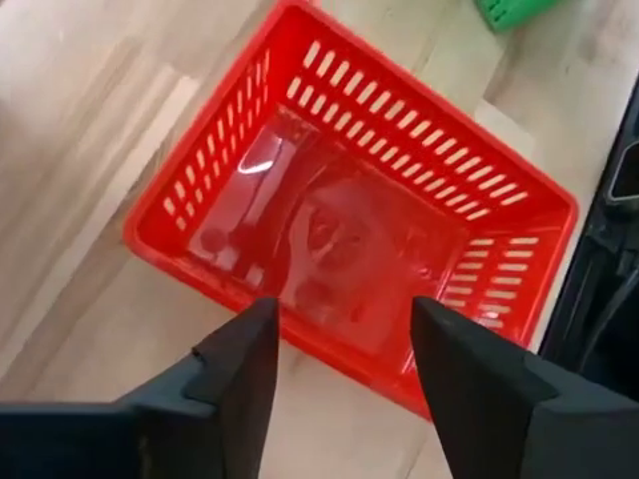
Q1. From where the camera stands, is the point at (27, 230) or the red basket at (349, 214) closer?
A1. The point at (27, 230) is closest.

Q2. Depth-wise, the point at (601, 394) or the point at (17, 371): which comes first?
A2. That would be the point at (601, 394).

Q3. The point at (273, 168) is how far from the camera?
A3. Around 216 millimeters.

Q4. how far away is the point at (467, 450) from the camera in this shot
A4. It's about 77 millimeters away.

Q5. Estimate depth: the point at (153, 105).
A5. The depth is 207 millimeters.

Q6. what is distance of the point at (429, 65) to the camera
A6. I'd say 255 millimeters.

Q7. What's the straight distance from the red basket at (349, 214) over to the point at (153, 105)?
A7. About 111 millimeters.

